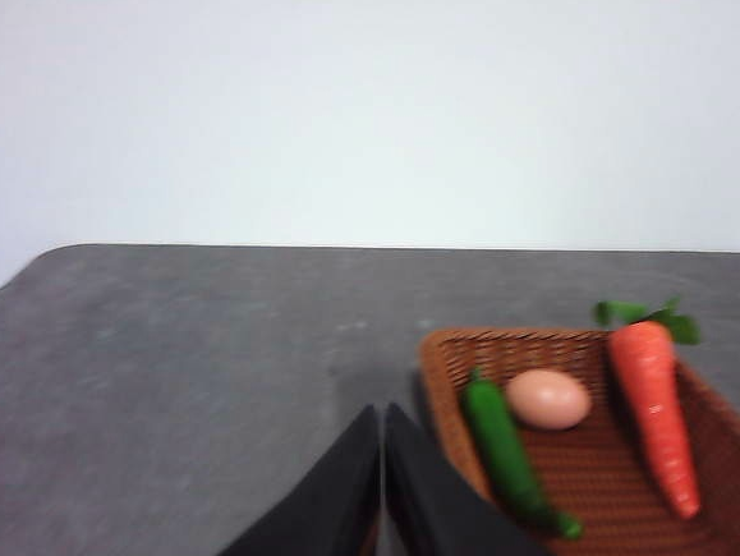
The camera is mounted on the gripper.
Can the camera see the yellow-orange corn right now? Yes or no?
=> no
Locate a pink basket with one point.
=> not in view
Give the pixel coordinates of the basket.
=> 514,339
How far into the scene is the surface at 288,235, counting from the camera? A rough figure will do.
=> 75 cm
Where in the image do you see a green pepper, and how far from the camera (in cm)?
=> 508,453, 37 cm
